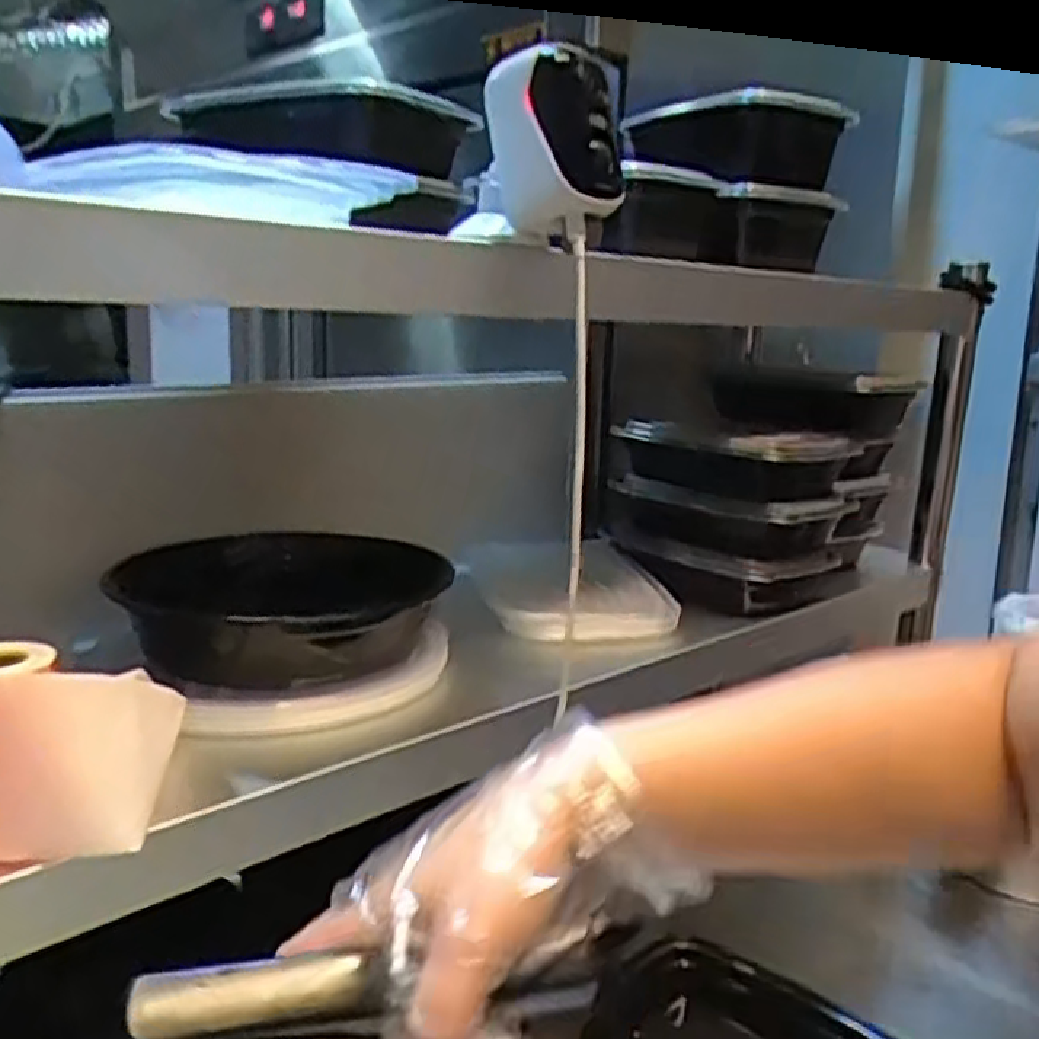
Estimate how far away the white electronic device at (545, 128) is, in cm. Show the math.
Edge pixels: (530, 45), (561, 233)
Actual size ~ 10.5 cm
Apparent size = sqrt((561 - 530)**2 + (233 - 45)**2) = 191 px
Focal length ~ 970 px
Distance = focal length * actual size / apparent size = 970 * 10.5 / 191 = 53.3 cm
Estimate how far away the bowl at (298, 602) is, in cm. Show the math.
Edge pixels: (102, 591), (455, 571)
Actual size ~ 25.4 cm
Apparent size = sqrt((455 - 102)**2 + (591 - 571)**2) = 354 px
Distance = focal length * actual size / apparent size = 970 * 25.4 / 354 = 69.6 cm
